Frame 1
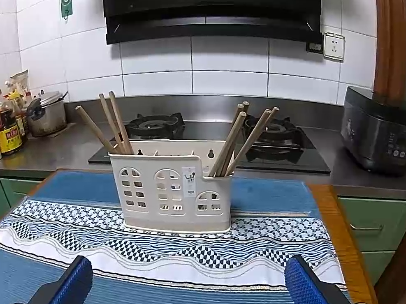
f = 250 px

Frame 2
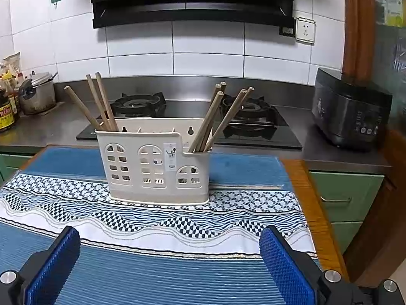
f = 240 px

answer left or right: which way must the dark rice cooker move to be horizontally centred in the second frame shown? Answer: left
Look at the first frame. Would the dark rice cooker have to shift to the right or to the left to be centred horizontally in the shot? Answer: left
